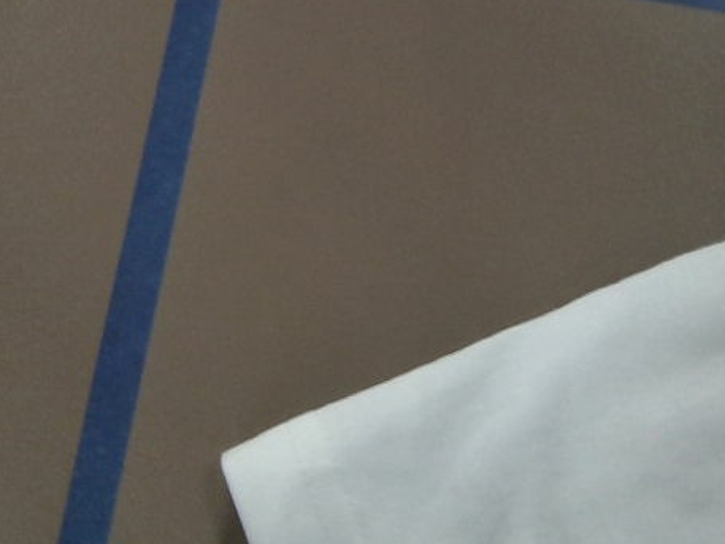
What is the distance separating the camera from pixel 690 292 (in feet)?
0.528

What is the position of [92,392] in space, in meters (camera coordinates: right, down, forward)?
(-0.056, 0.025, 0.151)

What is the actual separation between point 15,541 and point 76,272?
0.055 meters

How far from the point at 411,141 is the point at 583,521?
0.285 ft

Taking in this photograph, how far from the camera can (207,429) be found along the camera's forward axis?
0.500 ft

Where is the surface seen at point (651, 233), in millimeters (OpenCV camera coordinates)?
(63, -8, 164)

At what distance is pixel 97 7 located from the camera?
162 millimetres

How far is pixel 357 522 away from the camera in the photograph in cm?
15.1

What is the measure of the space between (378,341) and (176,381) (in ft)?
0.140

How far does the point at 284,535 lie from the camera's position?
0.491ft

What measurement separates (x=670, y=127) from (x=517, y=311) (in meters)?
0.055

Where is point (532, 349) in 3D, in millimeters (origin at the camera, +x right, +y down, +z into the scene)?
(36, 16, 158)

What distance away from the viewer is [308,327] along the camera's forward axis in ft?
0.513

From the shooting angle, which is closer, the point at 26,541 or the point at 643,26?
the point at 26,541

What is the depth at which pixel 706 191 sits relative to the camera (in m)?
0.166

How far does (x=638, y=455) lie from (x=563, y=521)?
2.1 centimetres

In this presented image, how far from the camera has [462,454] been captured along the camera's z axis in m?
0.154

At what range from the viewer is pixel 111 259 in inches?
6.10

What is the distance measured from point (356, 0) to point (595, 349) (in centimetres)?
9.4

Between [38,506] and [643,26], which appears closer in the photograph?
[38,506]
